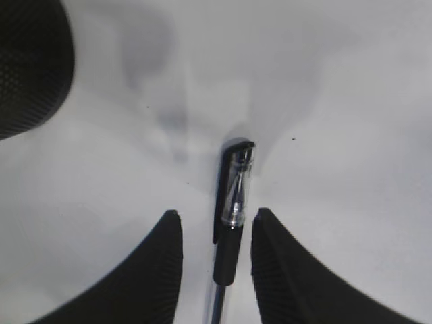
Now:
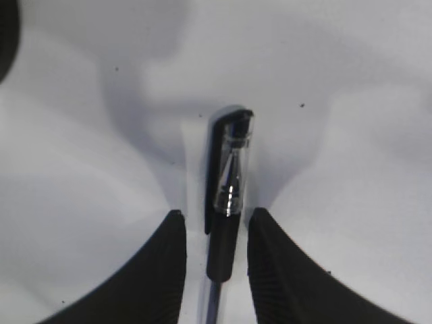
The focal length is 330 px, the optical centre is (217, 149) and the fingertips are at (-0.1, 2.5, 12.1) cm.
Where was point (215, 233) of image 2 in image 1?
[221, 243]
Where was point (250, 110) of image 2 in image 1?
[253, 142]
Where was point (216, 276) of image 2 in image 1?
[221, 280]
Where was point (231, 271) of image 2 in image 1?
[234, 275]
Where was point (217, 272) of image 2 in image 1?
[222, 277]
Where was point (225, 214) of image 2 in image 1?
[231, 226]
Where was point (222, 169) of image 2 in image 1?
[229, 188]
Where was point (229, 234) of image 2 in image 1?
[233, 244]
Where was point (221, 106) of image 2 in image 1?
[230, 137]
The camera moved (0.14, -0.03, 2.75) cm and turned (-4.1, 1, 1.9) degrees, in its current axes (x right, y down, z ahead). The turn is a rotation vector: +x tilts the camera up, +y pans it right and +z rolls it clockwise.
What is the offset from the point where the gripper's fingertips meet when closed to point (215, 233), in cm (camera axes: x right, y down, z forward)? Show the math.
In image 1: (221, 243)
Lens distortion: small
With the camera's turn undone = (221, 243) rotated by (4.1, -1, -1.9) degrees = (218, 218)
Disparity in y = 218 - 233 = -15 px
Pixels from centre = 218 - 149 = 69 px
Depth = (focal length × move down - pixels from centre × move ahead) / disparity = (330 × (-0.03) - 69 × 2.75) / (-15) = (-9.9 - 189.75) / (-15) = -199.65 / (-15) = 13.3 cm
Right of the camera = (x - centre x) × depth / focal length = (215 - 217) × 13.3 / 330 = -0.1 cm
Down from the camera = (y - centre y) × depth / focal length = (233 - 149) × 13.3 / 330 = 3.4 cm
From the fingertips = (right, down, depth) - fingertips = (-0.1, 3.4, 13.3) - (-0.1, 2.5, 12.1) = (0.0, 0.9, 1.2) cm
Between the fingers? maybe
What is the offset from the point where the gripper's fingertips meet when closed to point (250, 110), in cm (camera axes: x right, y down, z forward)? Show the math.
In image 1: (253, 142)
Lens distortion: small
With the camera's turn undone = (253, 142) rotated by (4.1, -1, -1.9) degrees = (247, 117)
Disparity in y = 117 - 110 = 7 px, too small to triangulate
Depth by eye ≈ 11.0 cm
Right of the camera = (x - centre x) × depth / focal length = (250 - 217) × 11.0 / 330 = 1.1 cm
Down from the camera = (y - centre y) × depth / focal length = (110 - 149) × 11.0 / 330 = -1.3 cm
From the fingertips = (right, down, depth) - fingertips = (1.1, -1.3, 11.0) - (-0.1, 2.5, 12.1) = (1.2, -3.8, -1.1) cm
Between the fingers? no
